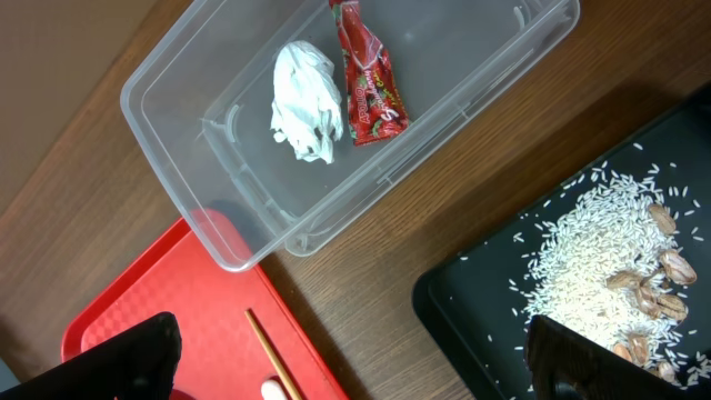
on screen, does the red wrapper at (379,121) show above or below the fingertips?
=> Above.
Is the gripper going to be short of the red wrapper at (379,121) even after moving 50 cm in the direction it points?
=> No.
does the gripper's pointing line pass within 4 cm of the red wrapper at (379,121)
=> Yes.
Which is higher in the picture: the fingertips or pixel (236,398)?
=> The fingertips.
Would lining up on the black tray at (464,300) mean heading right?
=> Yes.
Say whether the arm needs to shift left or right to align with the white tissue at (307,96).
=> Left.
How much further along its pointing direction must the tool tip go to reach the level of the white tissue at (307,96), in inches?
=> About 10.0 in.
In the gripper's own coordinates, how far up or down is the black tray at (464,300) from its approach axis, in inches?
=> Down 5.3 in.
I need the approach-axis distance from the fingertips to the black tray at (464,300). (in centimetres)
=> About 17.1 cm.
